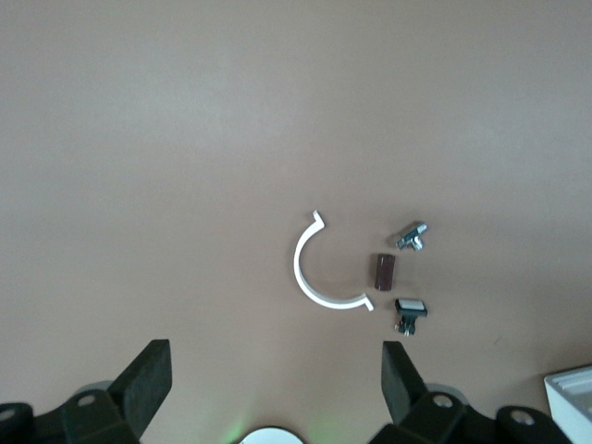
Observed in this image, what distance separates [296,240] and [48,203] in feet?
1.497

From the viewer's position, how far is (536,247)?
0.616 meters

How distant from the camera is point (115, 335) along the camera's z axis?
27.21 inches

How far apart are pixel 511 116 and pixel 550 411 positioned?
0.542m

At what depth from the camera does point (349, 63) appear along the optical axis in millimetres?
575

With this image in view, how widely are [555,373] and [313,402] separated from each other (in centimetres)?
45.5

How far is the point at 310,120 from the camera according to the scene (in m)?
0.595

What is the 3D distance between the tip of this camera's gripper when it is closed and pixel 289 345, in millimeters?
537

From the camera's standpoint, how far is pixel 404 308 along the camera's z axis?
0.621 meters

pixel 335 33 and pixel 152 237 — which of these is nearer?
pixel 335 33

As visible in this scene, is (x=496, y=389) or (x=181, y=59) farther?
(x=496, y=389)

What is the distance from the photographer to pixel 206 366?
0.694 meters

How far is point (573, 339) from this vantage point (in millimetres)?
645

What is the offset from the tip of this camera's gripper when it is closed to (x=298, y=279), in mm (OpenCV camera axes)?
(9, 32, 463)

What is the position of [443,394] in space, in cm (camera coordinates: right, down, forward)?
(4.7, 5.5, 11.5)

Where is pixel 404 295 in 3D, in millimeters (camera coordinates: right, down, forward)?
(190, 125, 645)

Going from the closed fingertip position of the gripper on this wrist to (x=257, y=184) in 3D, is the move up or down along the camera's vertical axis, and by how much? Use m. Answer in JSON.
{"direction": "up", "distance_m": 0.134}

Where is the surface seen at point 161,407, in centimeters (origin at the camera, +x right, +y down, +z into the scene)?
(-27.7, 36.6, 71.7)

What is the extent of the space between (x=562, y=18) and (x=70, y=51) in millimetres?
787

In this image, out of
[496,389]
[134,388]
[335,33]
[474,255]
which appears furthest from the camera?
[496,389]

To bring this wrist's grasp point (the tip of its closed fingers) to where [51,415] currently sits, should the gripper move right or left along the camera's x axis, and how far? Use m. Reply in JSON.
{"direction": "left", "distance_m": 0.064}

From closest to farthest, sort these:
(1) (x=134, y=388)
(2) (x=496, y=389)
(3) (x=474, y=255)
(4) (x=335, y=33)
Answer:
(1) (x=134, y=388) → (4) (x=335, y=33) → (3) (x=474, y=255) → (2) (x=496, y=389)

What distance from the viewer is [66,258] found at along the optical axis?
66.5 centimetres

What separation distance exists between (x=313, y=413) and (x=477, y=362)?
32.8 cm

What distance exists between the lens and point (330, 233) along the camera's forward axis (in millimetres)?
630

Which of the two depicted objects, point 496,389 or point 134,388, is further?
point 496,389

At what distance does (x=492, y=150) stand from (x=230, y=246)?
18.67 inches
